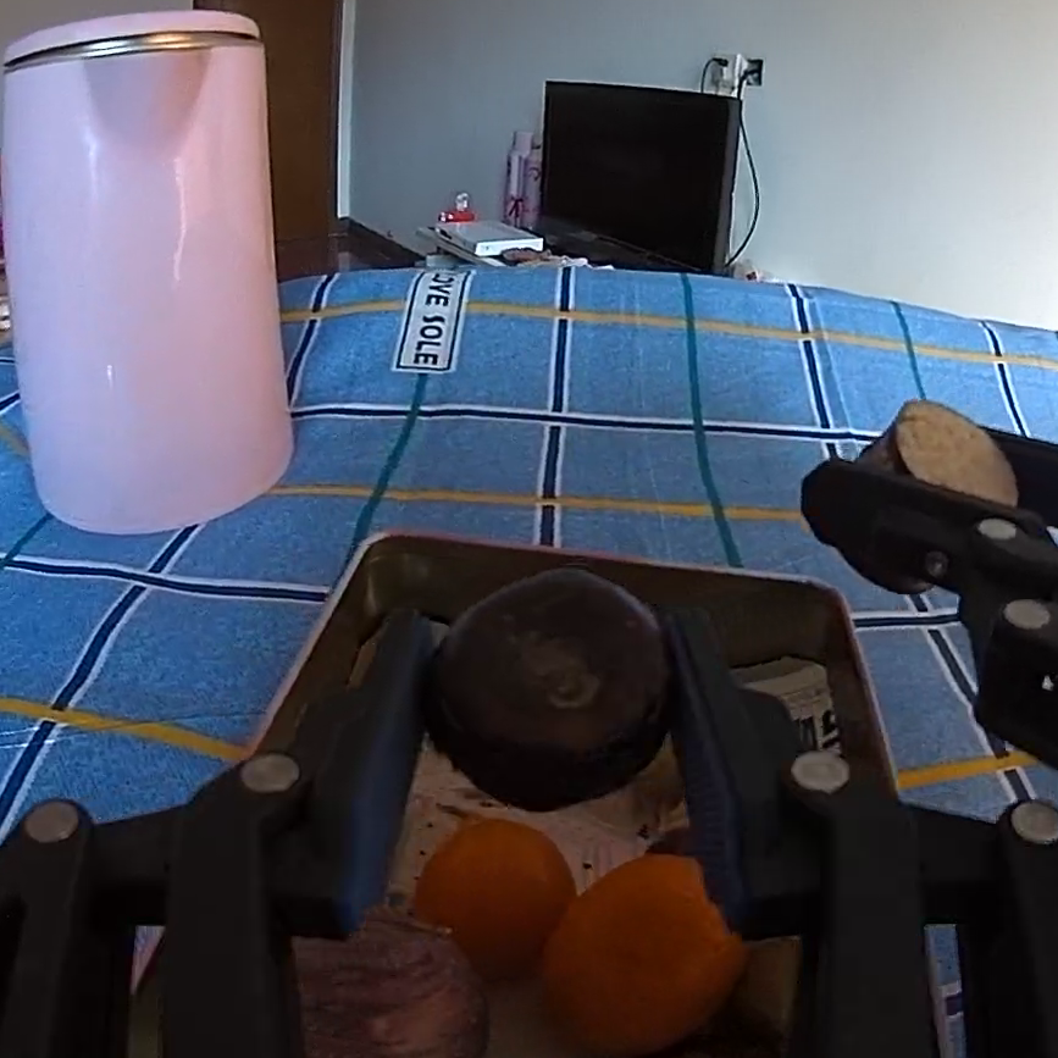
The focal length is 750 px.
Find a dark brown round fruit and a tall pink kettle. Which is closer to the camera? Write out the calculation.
Dark brown round fruit: pixel (549, 679), depth ~ 10.3 cm
Tall pink kettle: pixel (136, 123), depth ~ 22.9 cm
Comparison: 10.3 < 22.9
Answer: dark brown round fruit
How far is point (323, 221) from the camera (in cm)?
430.6
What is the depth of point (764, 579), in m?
0.221
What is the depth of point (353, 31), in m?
3.856
